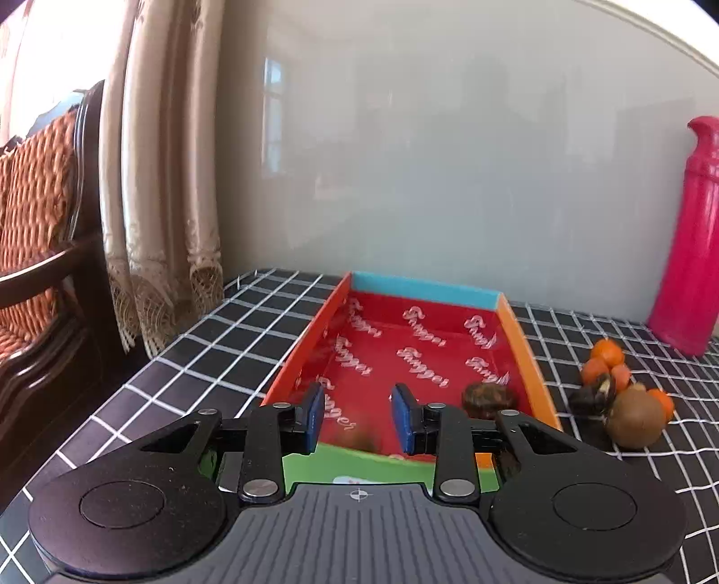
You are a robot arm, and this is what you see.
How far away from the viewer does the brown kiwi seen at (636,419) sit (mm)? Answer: The brown kiwi seen at (636,419) appears at a camera distance of 190 mm.
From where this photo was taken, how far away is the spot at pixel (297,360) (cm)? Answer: From the viewpoint of this photo, the spot at pixel (297,360) is 22.1 cm away.
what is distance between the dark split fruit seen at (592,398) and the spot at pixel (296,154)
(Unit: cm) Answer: The 3D distance between the dark split fruit seen at (592,398) and the spot at pixel (296,154) comes to 52.0 cm.
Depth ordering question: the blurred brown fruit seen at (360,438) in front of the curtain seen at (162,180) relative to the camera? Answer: yes
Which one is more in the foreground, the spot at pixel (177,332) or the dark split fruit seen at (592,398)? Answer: In the depth comparison of the spot at pixel (177,332) and the dark split fruit seen at (592,398), the closer one is the dark split fruit seen at (592,398).
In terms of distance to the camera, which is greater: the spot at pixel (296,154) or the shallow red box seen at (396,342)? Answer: For the spot at pixel (296,154) versus the shallow red box seen at (396,342), the deeper object is the spot at pixel (296,154).
